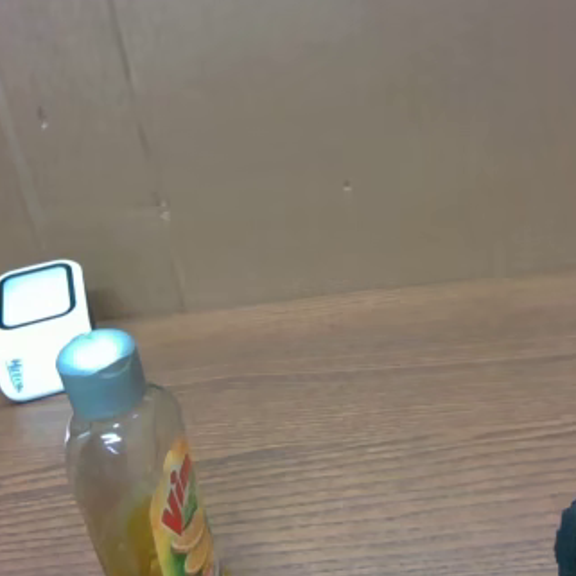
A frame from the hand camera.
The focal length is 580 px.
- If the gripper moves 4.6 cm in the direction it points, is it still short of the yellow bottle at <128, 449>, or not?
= yes
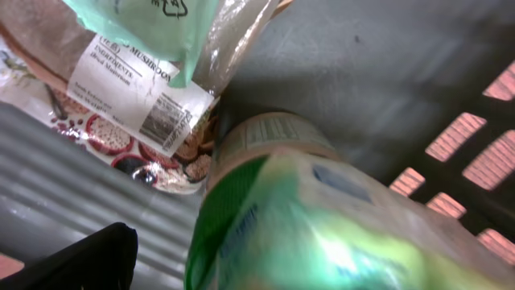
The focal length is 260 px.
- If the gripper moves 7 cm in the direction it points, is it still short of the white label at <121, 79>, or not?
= no
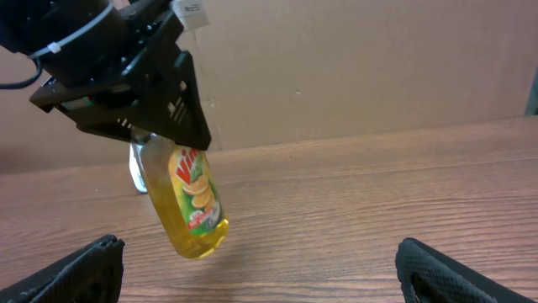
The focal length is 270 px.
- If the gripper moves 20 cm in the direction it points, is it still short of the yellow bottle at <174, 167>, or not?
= no
